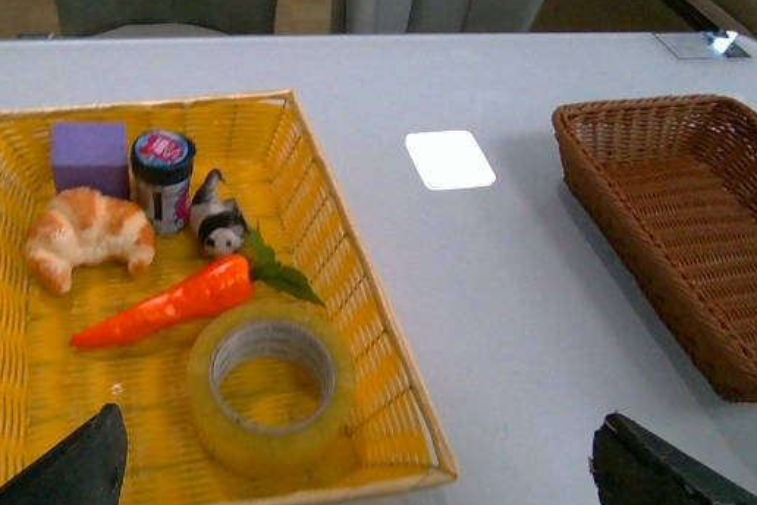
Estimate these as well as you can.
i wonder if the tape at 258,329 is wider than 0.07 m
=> yep
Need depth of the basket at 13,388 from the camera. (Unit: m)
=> Around 0.394 m.
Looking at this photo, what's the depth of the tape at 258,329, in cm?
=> 41.2 cm.
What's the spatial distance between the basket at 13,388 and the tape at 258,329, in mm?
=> Roughly 170 mm.
